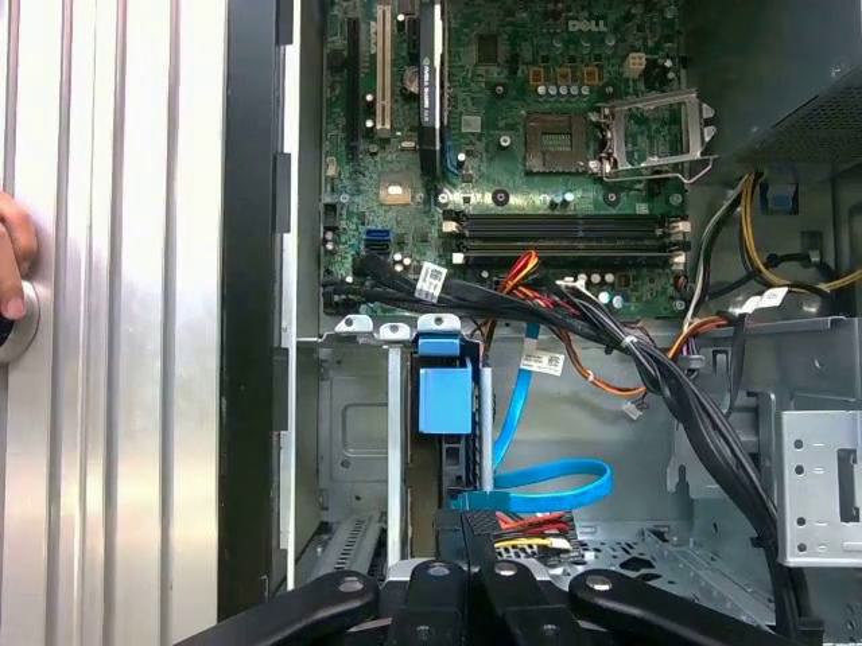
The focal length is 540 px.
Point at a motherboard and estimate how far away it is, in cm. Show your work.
Location: (494, 128)
Endpoints: (326, 151), (682, 160)
Apparent size = sqrt((682 - 326)^2 + (160 - 151)^2) = 356 px
Real size: about 23.3 cm
Depth = focal length * real size / apparent size = 540 * 23.3 / 356 = 35.3 cm
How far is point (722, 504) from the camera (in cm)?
32.4
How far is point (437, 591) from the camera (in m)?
0.107
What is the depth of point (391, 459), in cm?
21.6
